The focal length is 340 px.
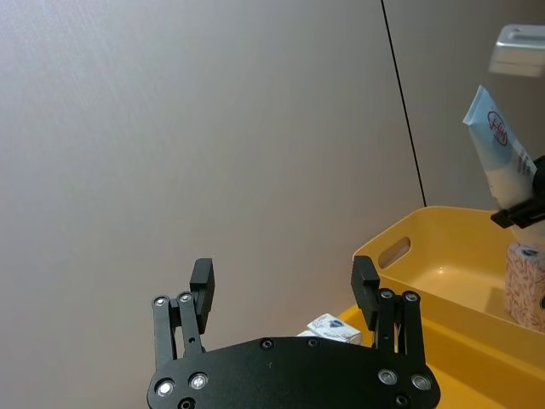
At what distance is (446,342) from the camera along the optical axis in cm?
37.8

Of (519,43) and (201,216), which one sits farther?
(201,216)

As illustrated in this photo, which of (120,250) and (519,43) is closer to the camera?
(519,43)

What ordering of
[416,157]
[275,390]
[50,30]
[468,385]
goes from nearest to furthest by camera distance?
[275,390]
[50,30]
[468,385]
[416,157]

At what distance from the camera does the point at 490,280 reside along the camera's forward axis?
20.83 inches

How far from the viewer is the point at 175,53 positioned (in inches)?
14.62

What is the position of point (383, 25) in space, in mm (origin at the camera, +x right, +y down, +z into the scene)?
(165, -265, 488)

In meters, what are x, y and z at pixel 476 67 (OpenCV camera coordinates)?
(0.364, -0.245, 0.589)

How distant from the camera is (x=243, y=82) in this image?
0.41m

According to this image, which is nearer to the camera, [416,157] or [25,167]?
[25,167]

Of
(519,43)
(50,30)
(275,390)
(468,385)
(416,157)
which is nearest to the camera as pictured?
(275,390)

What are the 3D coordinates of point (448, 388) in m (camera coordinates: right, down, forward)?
(0.208, 0.216, 0.390)

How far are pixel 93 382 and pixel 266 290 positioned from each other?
0.758 ft

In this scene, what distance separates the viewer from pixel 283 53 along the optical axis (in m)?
0.43

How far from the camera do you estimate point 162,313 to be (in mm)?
154

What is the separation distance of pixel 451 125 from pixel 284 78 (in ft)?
1.10

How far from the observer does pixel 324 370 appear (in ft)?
0.40

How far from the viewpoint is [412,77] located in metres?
0.53

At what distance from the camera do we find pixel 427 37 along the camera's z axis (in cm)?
52.9

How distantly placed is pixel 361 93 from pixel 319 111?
0.08 m

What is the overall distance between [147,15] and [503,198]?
1.387ft

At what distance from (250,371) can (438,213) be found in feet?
1.75

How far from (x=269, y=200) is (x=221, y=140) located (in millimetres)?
101
